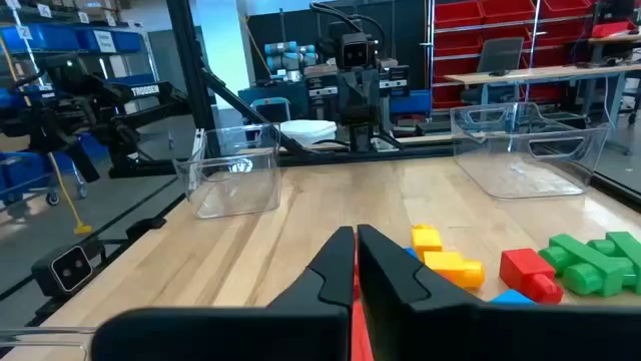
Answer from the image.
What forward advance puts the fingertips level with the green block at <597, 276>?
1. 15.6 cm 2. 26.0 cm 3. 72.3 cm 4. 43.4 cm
1.
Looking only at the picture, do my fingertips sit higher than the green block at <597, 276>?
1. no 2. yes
2.
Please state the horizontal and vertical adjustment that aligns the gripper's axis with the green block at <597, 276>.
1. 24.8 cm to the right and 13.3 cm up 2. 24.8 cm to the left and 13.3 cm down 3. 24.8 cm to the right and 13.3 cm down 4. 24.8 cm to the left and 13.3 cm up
3.
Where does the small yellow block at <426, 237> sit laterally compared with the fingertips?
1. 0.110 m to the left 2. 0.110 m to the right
2.
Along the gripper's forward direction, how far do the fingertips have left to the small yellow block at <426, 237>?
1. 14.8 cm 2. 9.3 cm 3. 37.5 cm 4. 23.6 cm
4.
